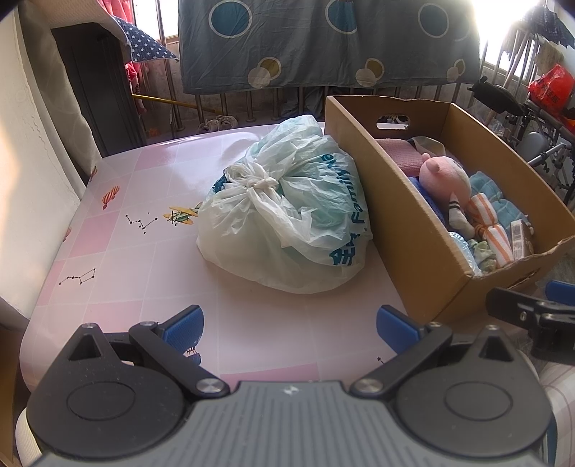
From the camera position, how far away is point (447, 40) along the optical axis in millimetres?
1027

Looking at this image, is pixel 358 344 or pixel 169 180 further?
pixel 169 180

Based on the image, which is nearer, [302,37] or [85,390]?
[85,390]

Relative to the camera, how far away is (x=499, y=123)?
4.296ft

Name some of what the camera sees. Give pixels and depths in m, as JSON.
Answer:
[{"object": "knotted plastic bag", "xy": [288, 216], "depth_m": 0.279}]

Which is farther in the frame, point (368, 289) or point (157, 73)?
point (157, 73)

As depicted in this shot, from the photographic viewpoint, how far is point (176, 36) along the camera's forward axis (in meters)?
1.04

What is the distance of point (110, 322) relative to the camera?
28.2cm

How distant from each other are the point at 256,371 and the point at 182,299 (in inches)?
5.10

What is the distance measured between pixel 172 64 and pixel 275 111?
27.89 inches

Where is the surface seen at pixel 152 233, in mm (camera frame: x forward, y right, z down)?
(384, -216, -17)

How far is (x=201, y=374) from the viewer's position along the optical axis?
0.211ft

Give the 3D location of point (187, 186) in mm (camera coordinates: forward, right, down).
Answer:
(453, -183, -104)

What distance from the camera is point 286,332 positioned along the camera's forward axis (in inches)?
10.80

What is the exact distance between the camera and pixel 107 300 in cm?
30.4

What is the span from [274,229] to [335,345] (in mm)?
138

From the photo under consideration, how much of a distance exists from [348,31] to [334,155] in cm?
126.5

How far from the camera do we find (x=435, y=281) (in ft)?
0.72
